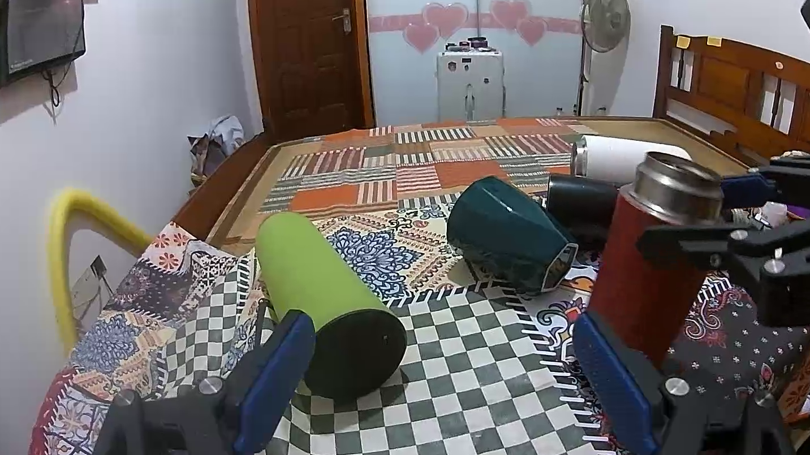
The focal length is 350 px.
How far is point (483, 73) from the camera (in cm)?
173.6
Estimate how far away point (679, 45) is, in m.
1.269
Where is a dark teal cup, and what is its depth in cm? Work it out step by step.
Location: (502, 233)
Edges: (456, 201), (565, 274)
Span in pixels = sqrt((565 - 456)**2 + (274 - 201)**2) = 131 px
Physical span ~ 10.1 cm
Distance = focal length * physical span / span in pixels = 350 * 10.1 / 131 = 27.0 cm
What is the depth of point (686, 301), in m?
0.136
